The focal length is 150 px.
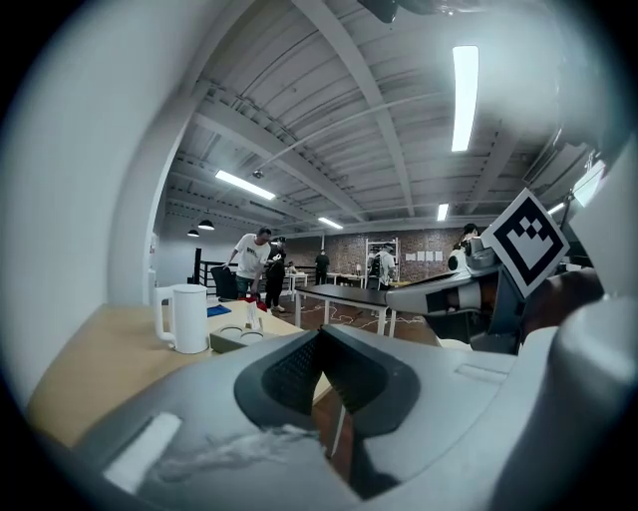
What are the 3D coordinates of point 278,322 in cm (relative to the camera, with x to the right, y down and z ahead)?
(-22.8, 38.8, 76.4)

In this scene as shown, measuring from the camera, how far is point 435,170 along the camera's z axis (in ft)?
7.327

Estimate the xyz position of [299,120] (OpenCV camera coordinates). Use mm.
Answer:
(-280, -1806, 1650)

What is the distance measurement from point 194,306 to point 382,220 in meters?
5.098

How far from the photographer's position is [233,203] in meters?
4.494

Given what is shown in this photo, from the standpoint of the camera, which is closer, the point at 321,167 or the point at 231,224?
the point at 321,167

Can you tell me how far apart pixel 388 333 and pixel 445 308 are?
256.7 centimetres

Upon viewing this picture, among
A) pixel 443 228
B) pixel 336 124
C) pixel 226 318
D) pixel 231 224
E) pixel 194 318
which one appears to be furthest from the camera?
pixel 231 224

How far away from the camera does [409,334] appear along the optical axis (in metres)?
2.065

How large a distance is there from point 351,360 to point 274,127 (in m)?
2.622

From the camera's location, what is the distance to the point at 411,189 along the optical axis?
3.045 m

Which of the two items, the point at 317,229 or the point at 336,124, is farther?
the point at 317,229

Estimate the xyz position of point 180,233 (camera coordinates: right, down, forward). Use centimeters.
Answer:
(-513.3, -71.4, 434.5)

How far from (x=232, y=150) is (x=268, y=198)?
114.9 centimetres

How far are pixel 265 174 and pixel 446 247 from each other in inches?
211.72

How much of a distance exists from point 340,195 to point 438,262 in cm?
358.2

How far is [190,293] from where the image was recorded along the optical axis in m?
0.378

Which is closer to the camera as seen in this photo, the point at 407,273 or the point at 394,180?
the point at 394,180

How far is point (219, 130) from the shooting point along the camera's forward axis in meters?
1.341

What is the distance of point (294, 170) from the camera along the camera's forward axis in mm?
2325

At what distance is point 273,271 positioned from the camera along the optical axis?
9.651ft

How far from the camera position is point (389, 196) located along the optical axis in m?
3.561

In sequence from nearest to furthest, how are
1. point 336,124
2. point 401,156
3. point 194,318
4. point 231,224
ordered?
point 194,318 → point 336,124 → point 401,156 → point 231,224
